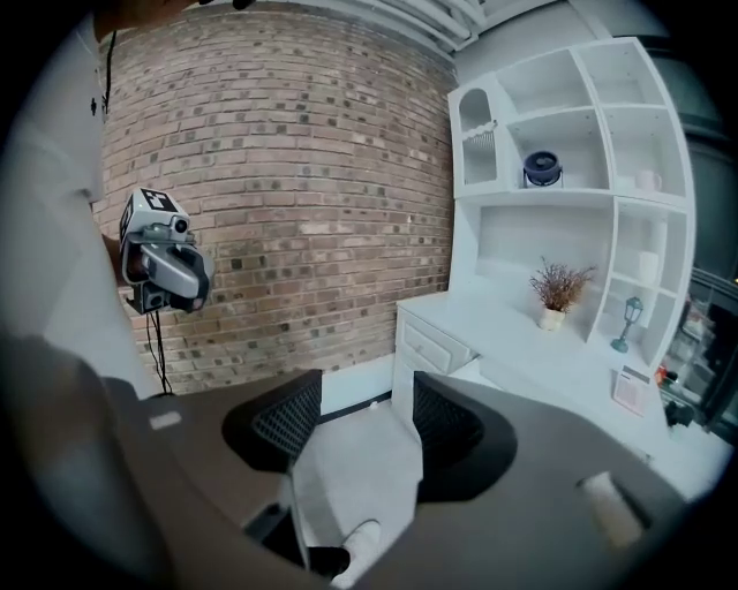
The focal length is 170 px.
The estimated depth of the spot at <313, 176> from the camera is 23.9 inches.
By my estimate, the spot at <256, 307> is 25.4 inches from the camera.
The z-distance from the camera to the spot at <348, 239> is 29.5 inches.
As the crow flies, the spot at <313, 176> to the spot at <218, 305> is 25.4 inches.
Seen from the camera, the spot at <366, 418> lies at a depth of 37.2 inches.
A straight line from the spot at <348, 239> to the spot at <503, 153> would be 30.7 inches long.
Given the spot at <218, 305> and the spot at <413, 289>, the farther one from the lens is the spot at <413, 289>.
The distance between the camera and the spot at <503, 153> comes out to 20.0 inches.
